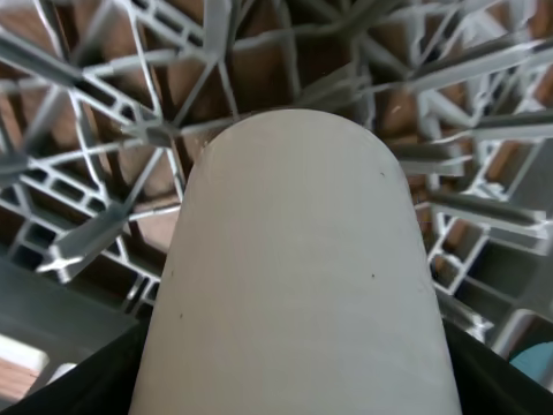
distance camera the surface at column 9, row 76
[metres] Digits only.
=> 0.185
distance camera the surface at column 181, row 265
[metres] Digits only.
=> 0.081
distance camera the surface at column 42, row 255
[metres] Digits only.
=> 0.198
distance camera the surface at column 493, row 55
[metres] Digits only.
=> 0.154
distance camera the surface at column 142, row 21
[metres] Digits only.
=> 0.188
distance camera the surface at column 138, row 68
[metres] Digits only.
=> 0.187
